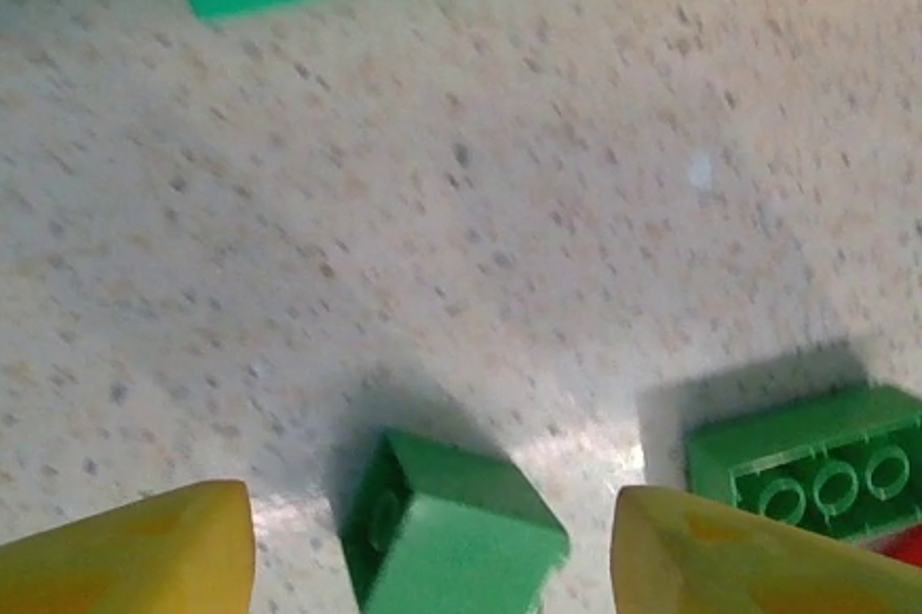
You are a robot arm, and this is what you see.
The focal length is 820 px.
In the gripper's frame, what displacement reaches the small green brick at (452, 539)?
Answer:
5 millimeters right, 66 millimeters down, 59 millimeters forward
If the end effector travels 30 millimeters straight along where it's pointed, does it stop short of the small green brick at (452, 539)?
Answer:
Yes
